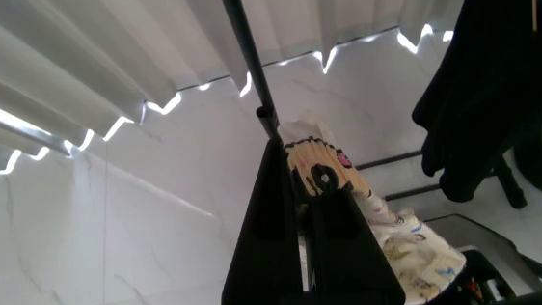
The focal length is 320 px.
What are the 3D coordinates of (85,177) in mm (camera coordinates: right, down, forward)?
(-879, 117, 1456)

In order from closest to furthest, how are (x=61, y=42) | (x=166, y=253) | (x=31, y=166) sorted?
(x=61, y=42) < (x=166, y=253) < (x=31, y=166)

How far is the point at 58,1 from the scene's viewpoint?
921mm

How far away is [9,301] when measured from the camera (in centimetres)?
131.0

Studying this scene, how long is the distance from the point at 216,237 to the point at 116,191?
533mm

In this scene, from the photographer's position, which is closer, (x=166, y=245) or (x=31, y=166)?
(x=166, y=245)

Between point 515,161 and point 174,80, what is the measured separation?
4.714 ft

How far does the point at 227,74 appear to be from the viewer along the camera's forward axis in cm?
150.1

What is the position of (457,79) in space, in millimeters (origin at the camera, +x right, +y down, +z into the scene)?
(355, -138, 593)

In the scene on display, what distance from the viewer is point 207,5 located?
1.080m

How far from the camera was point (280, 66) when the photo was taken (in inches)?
58.74

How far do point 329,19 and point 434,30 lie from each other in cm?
51.9

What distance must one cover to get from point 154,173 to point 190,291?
0.533m

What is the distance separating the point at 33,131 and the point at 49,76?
0.359 m

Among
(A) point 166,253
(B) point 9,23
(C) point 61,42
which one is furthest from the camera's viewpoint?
(A) point 166,253

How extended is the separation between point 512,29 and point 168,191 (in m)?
1.266

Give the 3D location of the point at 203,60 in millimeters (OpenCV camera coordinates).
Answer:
(-301, -408, 1377)

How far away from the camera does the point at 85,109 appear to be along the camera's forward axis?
1.357 meters

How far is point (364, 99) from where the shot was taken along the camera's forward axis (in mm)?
1359

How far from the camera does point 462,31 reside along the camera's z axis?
0.530 meters

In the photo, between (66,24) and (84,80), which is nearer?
(66,24)

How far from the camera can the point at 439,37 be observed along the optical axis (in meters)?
1.401

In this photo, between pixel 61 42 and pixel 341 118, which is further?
pixel 341 118
